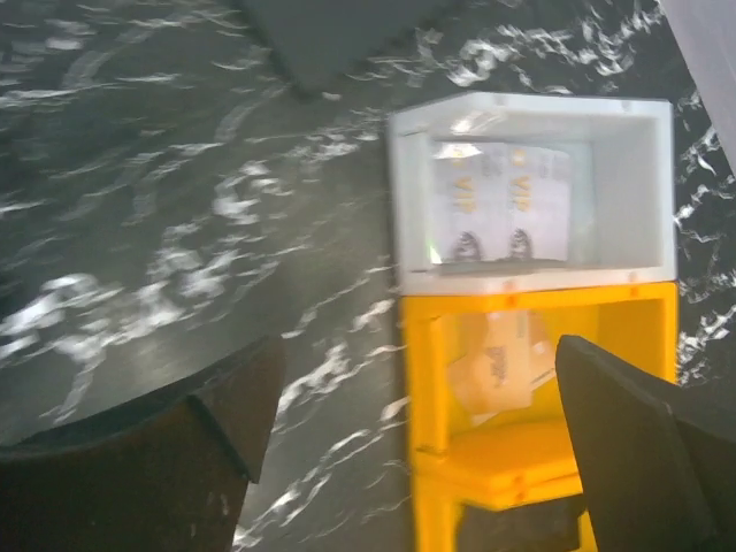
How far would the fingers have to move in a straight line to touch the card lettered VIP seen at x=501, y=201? Roughly 24.7 centimeters.
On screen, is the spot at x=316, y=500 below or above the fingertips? Below.
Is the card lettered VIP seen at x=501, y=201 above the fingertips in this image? Yes.
